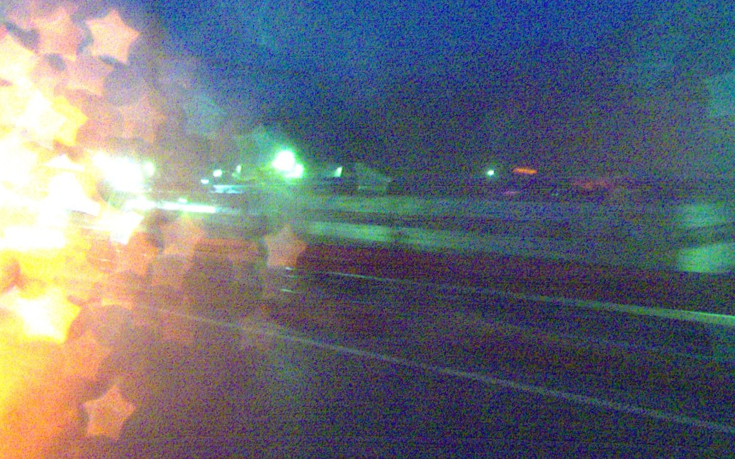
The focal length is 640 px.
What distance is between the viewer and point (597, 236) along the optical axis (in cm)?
3631

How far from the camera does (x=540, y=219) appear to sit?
40.0m

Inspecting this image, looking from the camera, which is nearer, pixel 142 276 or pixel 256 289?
pixel 142 276

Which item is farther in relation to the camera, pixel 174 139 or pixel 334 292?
pixel 174 139

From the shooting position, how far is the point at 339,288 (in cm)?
2280

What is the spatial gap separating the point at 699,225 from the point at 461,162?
46.2 ft

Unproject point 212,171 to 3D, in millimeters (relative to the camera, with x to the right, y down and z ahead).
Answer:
(-9521, -3466, 38575)

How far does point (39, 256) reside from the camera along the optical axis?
7538 millimetres

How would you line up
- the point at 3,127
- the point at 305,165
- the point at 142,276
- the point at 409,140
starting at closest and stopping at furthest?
the point at 142,276 < the point at 409,140 < the point at 305,165 < the point at 3,127

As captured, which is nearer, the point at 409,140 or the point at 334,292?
the point at 334,292

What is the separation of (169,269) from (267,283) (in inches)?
527

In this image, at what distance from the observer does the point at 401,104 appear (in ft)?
97.2

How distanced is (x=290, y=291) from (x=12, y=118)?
48.8m

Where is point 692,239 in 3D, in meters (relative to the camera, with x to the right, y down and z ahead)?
(15.90, 0.41, 33.52)

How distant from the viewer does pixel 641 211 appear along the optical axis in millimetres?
35484

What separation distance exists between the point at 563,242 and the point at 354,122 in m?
15.8

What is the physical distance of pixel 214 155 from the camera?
40.7 m

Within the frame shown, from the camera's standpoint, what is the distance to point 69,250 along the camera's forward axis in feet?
26.0

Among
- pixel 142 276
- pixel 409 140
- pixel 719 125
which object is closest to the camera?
pixel 142 276

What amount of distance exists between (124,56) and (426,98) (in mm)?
26384

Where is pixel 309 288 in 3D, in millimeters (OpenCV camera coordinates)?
(-2086, 2014, 22901)

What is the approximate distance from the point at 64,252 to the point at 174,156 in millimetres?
32151

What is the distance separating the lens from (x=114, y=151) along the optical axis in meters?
43.7
